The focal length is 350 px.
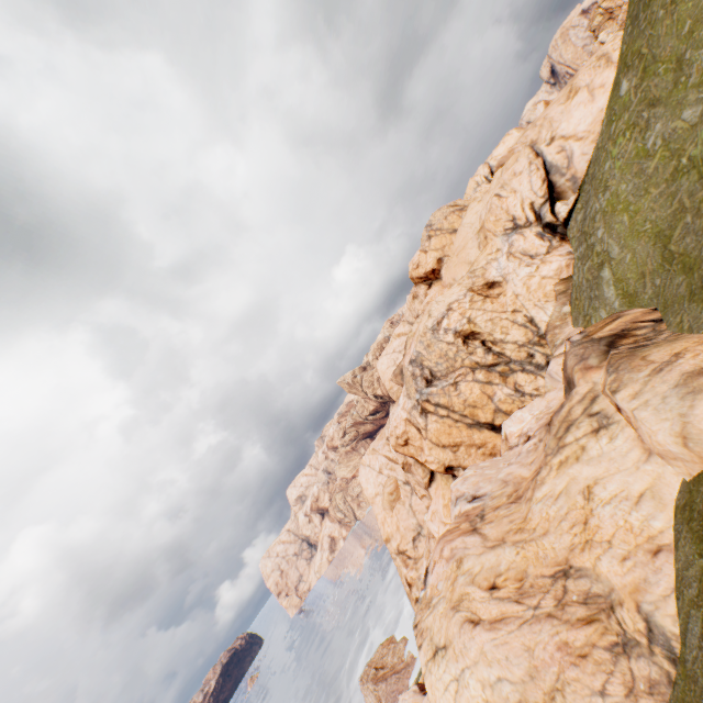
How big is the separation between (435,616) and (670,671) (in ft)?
27.2

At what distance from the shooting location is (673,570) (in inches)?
397

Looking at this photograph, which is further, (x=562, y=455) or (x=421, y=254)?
(x=421, y=254)

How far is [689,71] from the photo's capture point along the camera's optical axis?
1767 cm

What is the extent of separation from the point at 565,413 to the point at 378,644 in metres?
61.5

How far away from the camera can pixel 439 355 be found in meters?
36.8

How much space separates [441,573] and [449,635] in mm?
3168

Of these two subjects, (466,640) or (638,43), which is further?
(638,43)

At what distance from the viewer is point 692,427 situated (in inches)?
416

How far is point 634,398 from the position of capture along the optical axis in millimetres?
12781

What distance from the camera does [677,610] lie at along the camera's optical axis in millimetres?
9336

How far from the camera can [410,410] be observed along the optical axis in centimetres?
4031

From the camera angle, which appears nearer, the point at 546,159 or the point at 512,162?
the point at 546,159

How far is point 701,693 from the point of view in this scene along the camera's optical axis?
7660 mm

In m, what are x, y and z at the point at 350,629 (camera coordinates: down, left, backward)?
(59.81, 0.12, -75.50)

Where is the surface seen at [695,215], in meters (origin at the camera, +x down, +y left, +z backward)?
(-6.18, -15.69, -16.02)

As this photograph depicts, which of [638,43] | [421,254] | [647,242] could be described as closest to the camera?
[647,242]

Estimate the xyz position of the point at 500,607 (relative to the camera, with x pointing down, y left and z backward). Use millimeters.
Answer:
(9412, -5462, -12898)

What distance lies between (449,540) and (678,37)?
94.1 ft

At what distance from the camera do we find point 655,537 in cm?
1113

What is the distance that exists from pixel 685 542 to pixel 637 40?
93.7ft

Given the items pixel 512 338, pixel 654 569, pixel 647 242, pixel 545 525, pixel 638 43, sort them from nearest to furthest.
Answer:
pixel 654 569
pixel 545 525
pixel 647 242
pixel 638 43
pixel 512 338

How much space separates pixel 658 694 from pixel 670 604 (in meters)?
2.11
